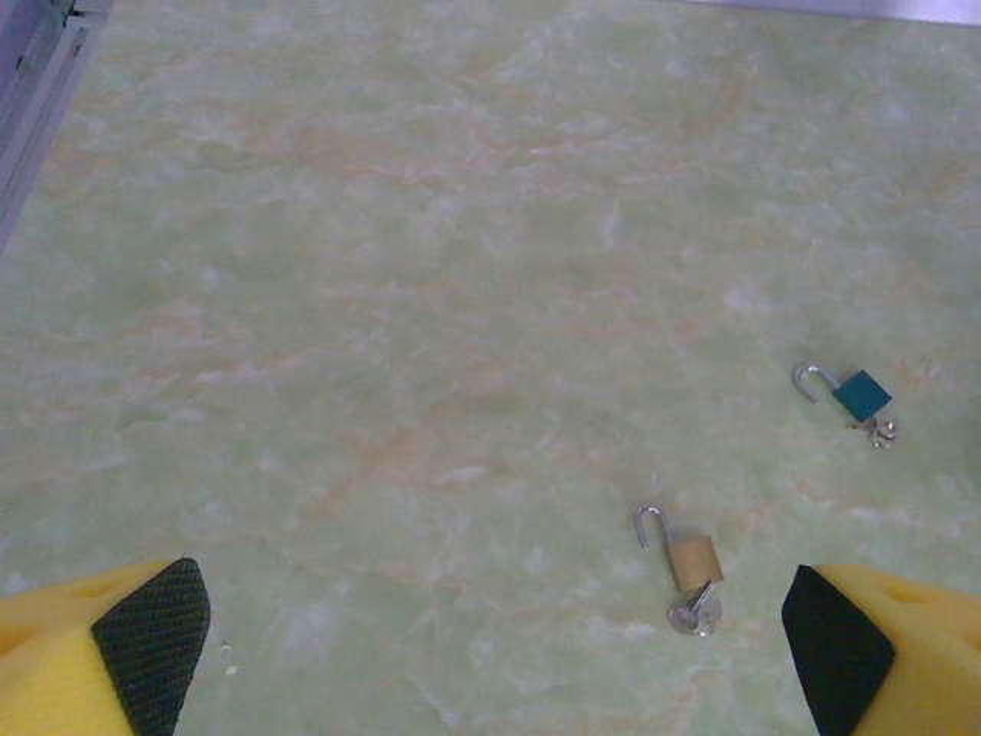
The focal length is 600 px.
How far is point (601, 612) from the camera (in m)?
0.315
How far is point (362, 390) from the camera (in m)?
0.358
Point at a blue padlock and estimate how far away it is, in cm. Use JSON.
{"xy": [860, 394], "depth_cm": 36.8}
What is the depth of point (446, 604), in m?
0.312
